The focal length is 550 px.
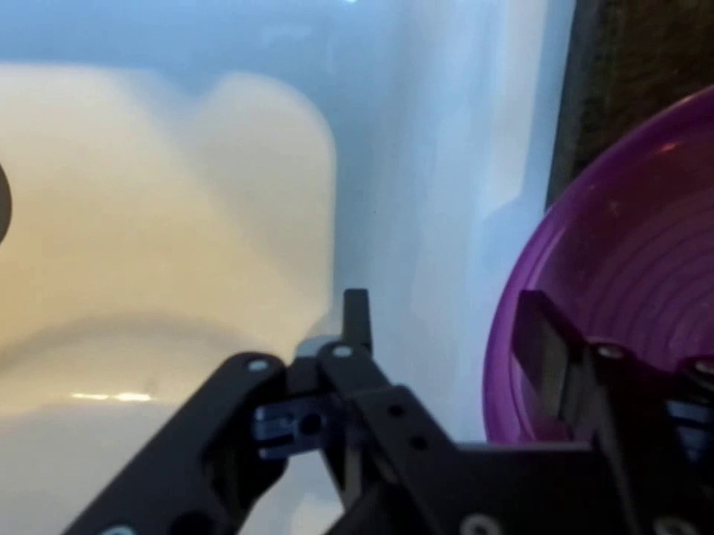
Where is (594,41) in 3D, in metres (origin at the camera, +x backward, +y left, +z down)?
(-0.177, -0.076, -0.073)

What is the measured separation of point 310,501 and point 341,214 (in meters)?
0.226

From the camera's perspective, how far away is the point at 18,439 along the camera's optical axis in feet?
1.434

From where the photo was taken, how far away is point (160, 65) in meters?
0.367

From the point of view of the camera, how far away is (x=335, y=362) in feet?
0.399

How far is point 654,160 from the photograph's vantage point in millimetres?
180

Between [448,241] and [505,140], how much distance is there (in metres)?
0.076

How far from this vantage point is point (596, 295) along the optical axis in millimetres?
193

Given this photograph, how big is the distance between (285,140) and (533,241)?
24.5 cm

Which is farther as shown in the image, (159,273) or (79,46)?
(159,273)

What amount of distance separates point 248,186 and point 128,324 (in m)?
0.147

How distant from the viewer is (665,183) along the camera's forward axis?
0.182 metres

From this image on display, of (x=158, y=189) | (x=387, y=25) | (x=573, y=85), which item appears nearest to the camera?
(x=573, y=85)

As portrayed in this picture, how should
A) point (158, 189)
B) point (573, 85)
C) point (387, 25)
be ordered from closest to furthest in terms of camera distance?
1. point (573, 85)
2. point (387, 25)
3. point (158, 189)

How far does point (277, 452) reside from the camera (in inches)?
4.61

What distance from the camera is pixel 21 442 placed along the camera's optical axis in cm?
43.7

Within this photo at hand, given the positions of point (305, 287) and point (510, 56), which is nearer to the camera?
point (510, 56)

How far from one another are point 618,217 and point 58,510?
1.543ft

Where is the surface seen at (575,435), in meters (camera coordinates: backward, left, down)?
(-0.131, -0.052, 0.040)

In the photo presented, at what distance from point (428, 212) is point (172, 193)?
192 millimetres

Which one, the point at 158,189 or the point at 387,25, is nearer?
the point at 387,25

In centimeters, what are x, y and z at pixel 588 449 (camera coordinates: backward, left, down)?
(-9.7, -4.1, 3.2)

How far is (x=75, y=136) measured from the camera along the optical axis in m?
0.379
